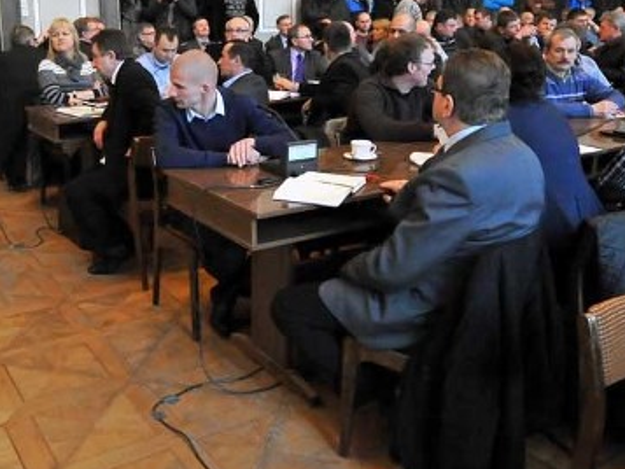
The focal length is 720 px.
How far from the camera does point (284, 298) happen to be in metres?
2.44

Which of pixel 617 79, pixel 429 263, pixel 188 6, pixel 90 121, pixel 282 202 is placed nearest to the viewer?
pixel 429 263

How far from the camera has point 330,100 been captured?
465 centimetres

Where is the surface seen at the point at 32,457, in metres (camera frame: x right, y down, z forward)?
(-0.90, 0.71, 2.32)

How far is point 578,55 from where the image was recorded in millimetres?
4535

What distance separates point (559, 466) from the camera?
8.02ft

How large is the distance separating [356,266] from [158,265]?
1506 millimetres

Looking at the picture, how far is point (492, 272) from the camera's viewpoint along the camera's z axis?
1.86m

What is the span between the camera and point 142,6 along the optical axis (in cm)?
768

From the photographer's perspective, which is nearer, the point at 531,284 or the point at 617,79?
the point at 531,284

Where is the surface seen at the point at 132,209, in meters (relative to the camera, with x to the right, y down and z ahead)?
(-0.90, -0.13, 3.55)

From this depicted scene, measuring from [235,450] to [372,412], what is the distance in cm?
50

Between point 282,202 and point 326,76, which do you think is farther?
point 326,76

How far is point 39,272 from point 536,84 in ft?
8.55

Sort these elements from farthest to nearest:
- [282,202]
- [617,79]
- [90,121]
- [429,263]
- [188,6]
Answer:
[188,6] > [617,79] > [90,121] > [282,202] > [429,263]

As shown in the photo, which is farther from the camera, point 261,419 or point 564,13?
point 564,13

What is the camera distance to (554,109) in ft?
8.58

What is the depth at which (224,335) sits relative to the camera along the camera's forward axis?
3.14 meters

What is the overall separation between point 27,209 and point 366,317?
3434 mm

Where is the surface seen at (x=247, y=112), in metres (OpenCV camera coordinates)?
(-0.30, -0.56, 3.24)

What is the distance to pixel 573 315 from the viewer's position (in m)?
2.34

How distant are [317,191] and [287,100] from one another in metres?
3.05

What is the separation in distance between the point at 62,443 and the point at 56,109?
2.71 m
